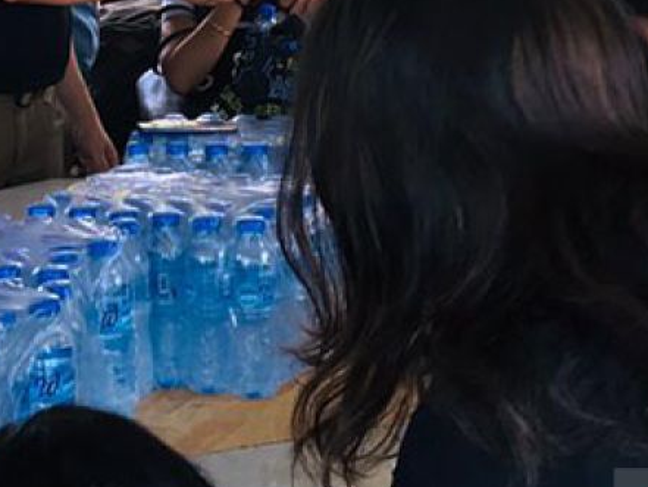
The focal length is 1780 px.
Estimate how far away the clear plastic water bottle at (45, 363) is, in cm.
192.7
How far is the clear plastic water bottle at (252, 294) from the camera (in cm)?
231.1
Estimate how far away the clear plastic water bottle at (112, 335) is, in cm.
219.1
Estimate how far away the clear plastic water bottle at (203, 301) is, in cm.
231.1
